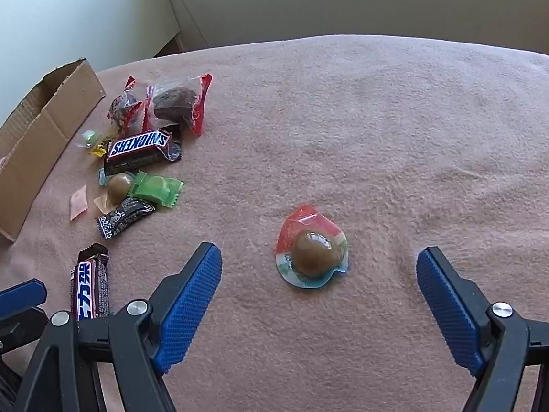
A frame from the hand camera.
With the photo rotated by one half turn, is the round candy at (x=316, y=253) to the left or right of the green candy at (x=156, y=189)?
Left.
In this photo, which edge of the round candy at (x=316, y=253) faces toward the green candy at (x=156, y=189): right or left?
Left.
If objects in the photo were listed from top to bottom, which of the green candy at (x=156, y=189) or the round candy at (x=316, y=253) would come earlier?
The green candy.
